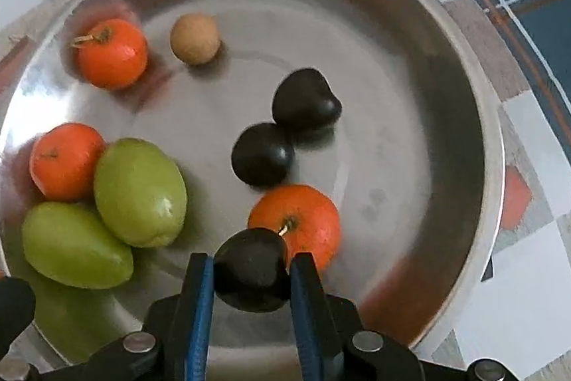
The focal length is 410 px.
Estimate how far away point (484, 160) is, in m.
0.131
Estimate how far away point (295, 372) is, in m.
0.145
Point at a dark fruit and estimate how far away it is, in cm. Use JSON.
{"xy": [252, 277], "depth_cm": 11.3}
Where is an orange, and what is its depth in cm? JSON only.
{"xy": [302, 219], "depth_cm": 14.2}
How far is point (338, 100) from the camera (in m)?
0.163
